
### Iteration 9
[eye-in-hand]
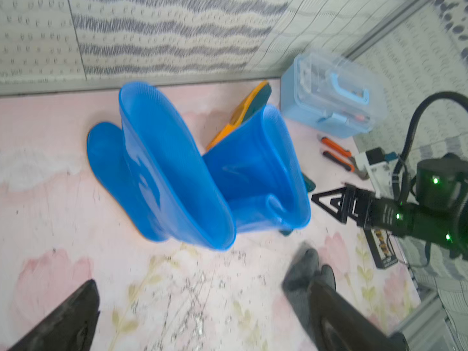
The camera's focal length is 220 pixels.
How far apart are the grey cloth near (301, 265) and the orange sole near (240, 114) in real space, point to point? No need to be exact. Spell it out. Three hundred fifty-three millimetres
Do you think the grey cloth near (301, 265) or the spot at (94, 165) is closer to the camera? The spot at (94, 165)
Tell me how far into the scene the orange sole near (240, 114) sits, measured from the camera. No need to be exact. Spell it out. Four hundred ninety-two millimetres

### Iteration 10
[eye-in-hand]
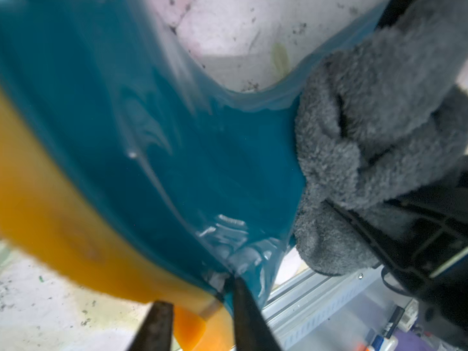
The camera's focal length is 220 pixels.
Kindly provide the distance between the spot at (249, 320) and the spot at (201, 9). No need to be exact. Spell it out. One hundred thirty-two millimetres

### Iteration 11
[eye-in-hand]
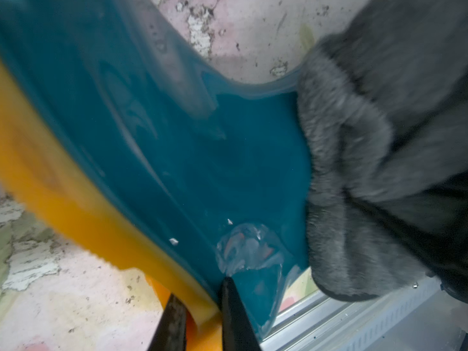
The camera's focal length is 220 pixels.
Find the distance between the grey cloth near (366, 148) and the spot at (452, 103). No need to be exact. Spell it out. Twenty-nine millimetres
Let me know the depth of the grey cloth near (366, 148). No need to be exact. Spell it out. One hundred millimetres
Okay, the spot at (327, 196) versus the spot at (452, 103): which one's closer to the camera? The spot at (452, 103)

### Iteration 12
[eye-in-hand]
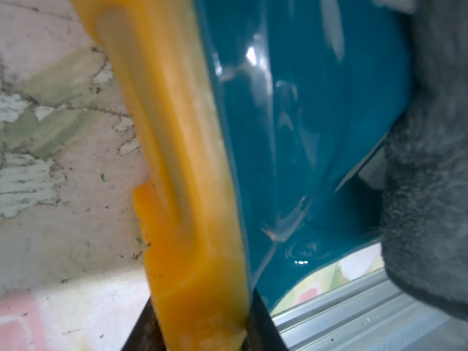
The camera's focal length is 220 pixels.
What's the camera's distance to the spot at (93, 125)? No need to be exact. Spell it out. Eighty-eight millimetres

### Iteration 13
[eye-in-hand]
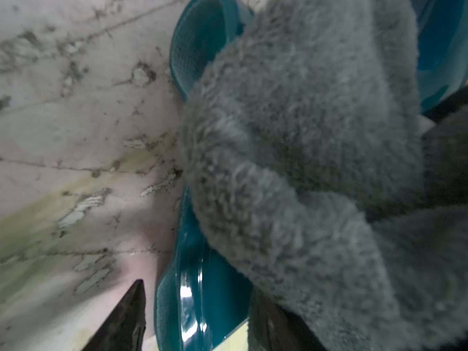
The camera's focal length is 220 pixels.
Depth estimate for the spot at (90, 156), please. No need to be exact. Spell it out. Seventy-five millimetres
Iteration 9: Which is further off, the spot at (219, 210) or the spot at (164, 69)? The spot at (164, 69)
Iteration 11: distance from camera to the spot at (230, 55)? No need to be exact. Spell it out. One hundred thirty-four millimetres
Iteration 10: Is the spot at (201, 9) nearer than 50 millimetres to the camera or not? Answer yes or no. No
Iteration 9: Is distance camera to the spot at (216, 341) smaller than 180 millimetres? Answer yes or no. No
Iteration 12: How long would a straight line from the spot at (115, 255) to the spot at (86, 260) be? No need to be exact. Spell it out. Fourteen millimetres
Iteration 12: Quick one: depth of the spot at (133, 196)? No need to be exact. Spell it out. One hundred two millimetres
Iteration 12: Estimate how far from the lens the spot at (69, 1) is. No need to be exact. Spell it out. Seventy-three millimetres
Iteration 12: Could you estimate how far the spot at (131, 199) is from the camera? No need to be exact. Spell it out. One hundred four millimetres
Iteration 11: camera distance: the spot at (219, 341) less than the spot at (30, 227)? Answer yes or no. Yes
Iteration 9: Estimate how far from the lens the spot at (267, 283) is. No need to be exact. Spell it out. Five hundred millimetres
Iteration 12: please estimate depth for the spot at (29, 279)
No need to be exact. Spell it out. Ninety-one millimetres
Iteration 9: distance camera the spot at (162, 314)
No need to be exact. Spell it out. Three hundred eighty-eight millimetres
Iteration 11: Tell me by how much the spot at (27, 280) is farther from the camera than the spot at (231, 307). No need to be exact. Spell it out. Thirty millimetres
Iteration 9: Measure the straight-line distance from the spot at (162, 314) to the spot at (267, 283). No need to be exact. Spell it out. Two hundred thirty-one millimetres
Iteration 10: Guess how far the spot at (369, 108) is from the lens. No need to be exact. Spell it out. Ninety millimetres
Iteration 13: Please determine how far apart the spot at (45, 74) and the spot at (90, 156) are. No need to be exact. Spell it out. Twenty-eight millimetres
